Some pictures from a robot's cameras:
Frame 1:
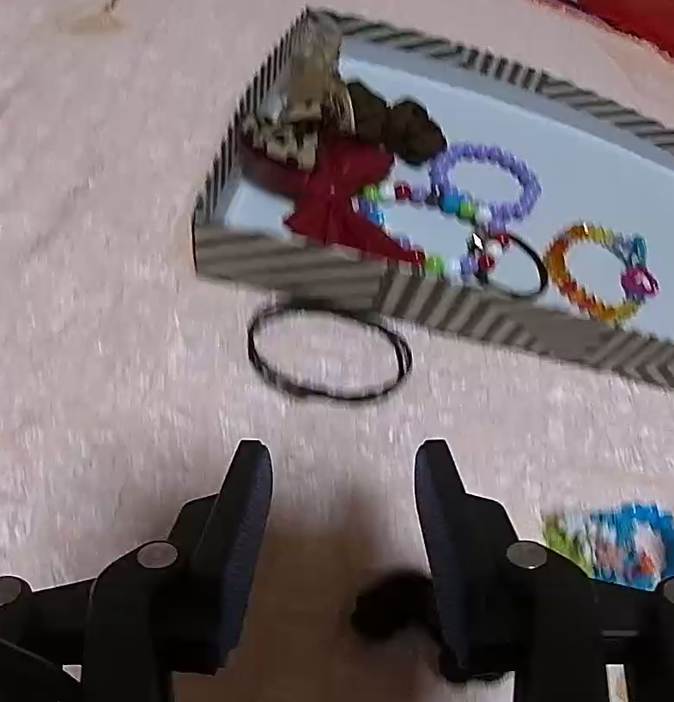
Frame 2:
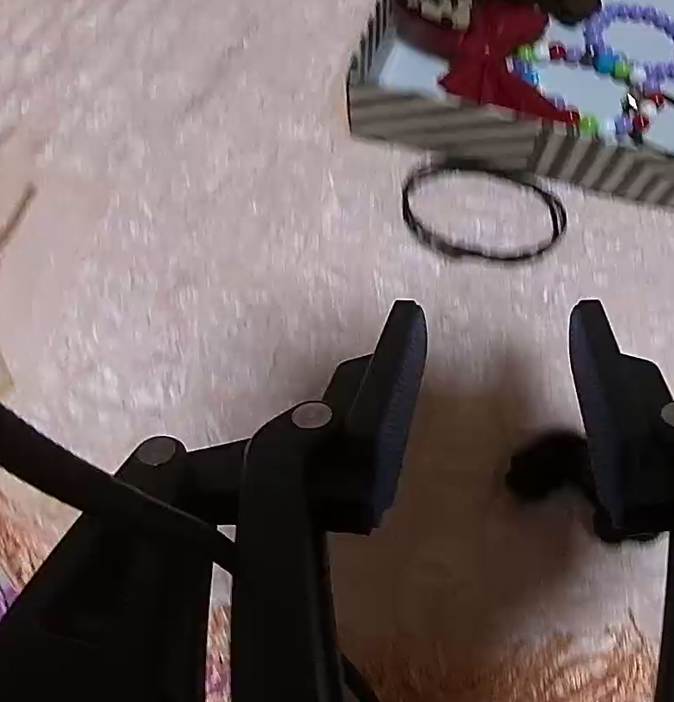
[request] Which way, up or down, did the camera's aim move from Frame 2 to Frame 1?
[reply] up
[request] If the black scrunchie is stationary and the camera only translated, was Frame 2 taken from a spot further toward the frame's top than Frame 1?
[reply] no
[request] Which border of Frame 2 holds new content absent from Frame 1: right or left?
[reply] left
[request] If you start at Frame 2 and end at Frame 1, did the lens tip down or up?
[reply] up
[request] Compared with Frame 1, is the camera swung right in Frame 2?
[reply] no
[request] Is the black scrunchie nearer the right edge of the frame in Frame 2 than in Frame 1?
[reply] yes
